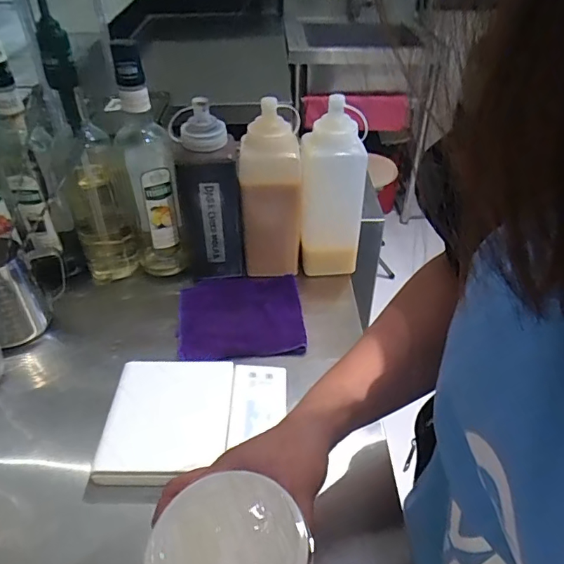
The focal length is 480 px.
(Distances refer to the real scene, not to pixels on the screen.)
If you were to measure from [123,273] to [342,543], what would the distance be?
46.7 cm

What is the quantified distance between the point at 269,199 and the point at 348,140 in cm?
12.4

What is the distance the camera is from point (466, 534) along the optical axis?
254 mm

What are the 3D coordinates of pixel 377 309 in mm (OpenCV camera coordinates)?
(162, 46, 808)

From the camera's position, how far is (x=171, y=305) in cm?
71.5

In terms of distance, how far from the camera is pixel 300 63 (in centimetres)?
202.8

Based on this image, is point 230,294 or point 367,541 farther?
point 230,294

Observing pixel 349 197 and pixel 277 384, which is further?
pixel 349 197

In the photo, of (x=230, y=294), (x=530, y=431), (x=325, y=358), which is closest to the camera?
(x=530, y=431)

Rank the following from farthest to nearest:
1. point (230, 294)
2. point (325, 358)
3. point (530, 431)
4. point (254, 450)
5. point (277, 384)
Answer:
point (230, 294) > point (325, 358) > point (277, 384) > point (254, 450) > point (530, 431)

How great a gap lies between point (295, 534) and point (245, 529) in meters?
0.03

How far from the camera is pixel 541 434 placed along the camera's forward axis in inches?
7.40

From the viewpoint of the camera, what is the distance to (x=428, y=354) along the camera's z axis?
379 millimetres

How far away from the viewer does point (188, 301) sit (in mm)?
624

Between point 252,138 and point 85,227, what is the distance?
30.4cm

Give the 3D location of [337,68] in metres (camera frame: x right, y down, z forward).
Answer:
(0.257, -0.999, 2.227)

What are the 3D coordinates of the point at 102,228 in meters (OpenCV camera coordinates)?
(-0.263, -0.079, 0.699)

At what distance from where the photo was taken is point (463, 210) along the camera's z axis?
15.14 inches

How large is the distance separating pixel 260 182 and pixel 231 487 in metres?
0.40

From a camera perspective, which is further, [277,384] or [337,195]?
[337,195]

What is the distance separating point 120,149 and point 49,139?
0.09 metres

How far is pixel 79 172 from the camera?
0.63m

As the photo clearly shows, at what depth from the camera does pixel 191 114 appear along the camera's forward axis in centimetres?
59.0
